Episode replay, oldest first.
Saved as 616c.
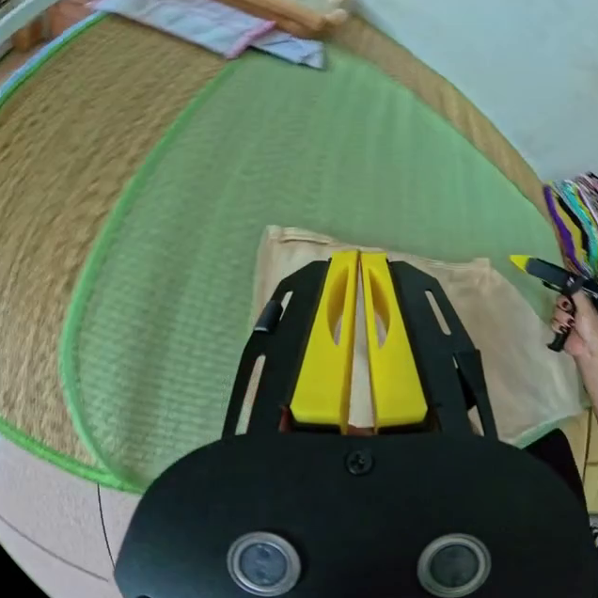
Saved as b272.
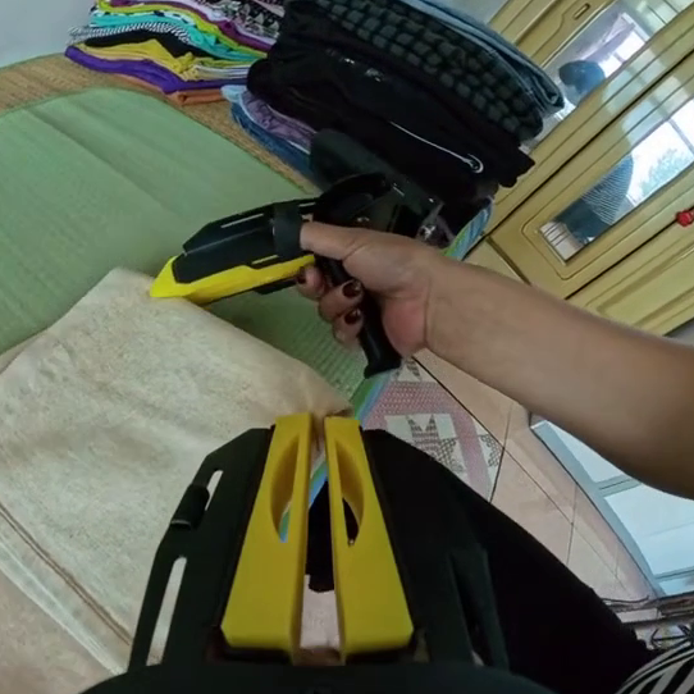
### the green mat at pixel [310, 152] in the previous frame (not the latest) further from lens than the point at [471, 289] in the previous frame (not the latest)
No

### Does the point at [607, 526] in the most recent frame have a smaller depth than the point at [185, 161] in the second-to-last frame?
No

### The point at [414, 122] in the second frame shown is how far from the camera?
Roughly 600 mm

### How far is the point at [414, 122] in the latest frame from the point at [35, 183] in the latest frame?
Roughly 625 mm

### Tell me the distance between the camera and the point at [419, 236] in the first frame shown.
Roughly 452 mm

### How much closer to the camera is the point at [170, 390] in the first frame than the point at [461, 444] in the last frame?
1360 mm

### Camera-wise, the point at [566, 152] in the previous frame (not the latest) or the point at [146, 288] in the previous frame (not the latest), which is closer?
The point at [146, 288] in the previous frame (not the latest)

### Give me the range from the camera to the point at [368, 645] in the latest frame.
Roughly 51 mm

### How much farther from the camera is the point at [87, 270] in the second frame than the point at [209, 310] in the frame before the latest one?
90 mm

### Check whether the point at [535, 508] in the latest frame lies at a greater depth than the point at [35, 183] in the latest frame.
Yes

